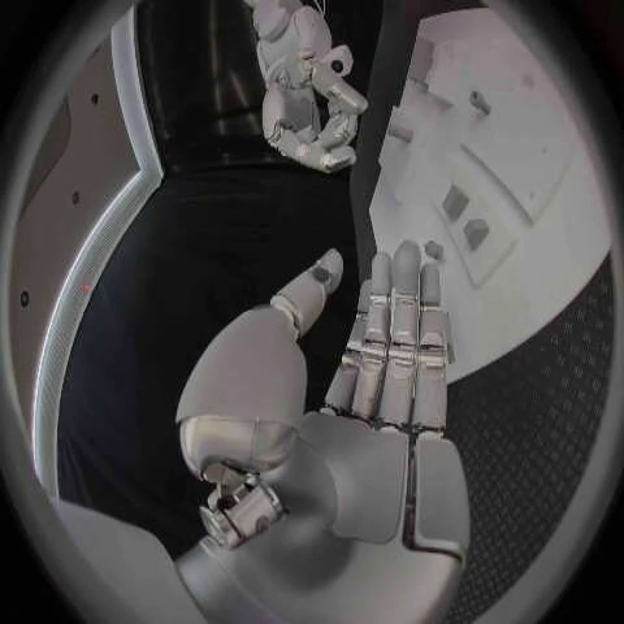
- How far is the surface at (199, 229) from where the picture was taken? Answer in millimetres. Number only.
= 952
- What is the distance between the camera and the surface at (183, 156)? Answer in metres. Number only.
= 1.065
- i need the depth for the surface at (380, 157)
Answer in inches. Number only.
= 12.9
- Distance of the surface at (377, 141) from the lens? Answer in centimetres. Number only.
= 36.1
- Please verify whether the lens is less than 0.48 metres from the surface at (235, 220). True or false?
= False.
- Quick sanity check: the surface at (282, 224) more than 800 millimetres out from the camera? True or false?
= True.
